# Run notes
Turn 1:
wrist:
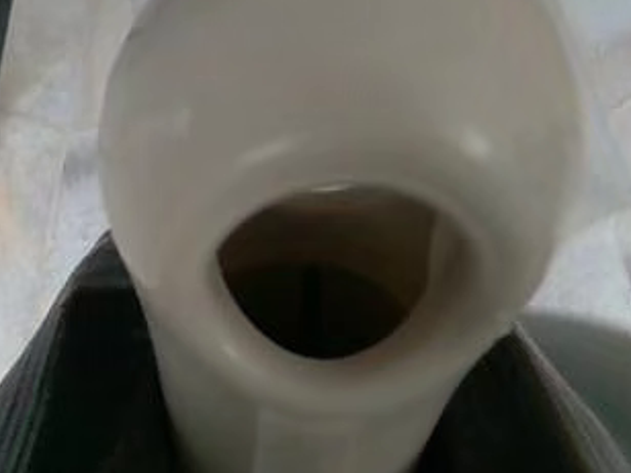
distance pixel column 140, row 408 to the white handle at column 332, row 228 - 1.9 centimeters
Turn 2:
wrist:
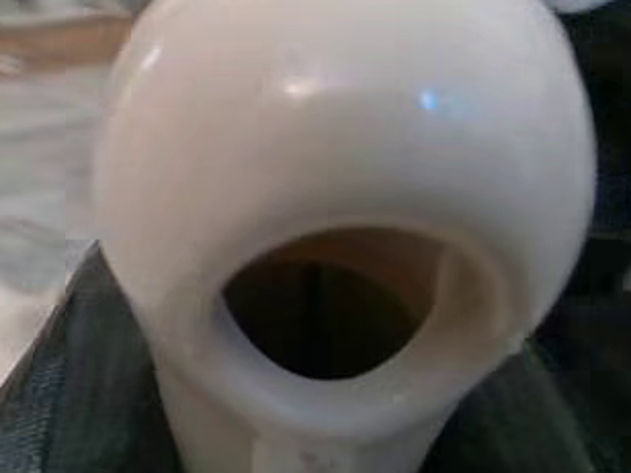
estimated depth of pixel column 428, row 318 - 5.9 centimeters
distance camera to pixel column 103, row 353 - 6.4 centimeters
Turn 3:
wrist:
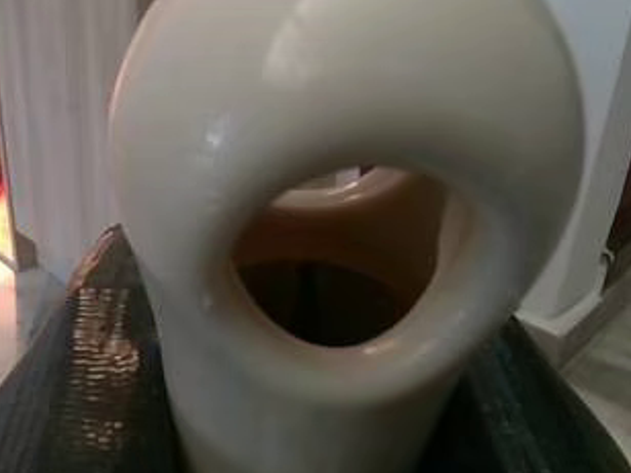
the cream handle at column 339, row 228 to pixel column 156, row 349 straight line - 1.8 centimeters
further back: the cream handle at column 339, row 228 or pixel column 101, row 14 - pixel column 101, row 14
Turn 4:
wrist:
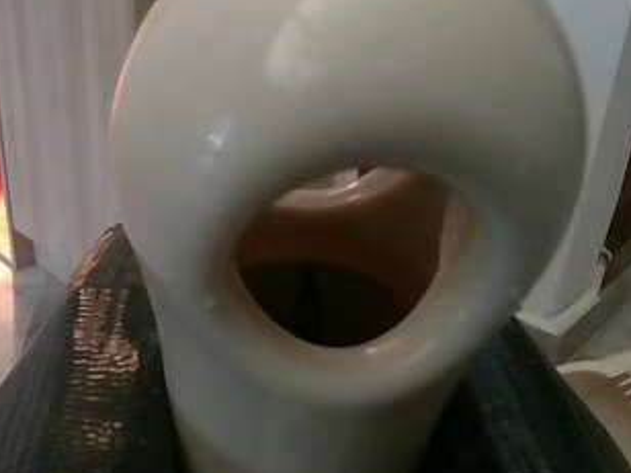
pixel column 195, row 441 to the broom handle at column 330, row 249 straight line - 1.8 centimeters
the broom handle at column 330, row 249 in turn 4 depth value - 6.8 centimeters
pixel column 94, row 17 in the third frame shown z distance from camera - 107.6 centimeters
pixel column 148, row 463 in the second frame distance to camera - 6.1 centimeters
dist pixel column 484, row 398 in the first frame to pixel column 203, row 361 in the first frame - 2.1 centimeters
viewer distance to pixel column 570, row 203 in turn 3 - 6.6 centimeters
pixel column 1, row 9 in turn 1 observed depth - 48.3 centimeters
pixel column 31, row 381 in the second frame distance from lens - 6.3 centimeters
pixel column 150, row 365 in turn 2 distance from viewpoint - 6.4 centimeters
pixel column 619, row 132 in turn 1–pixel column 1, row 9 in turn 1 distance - 48.6 centimeters
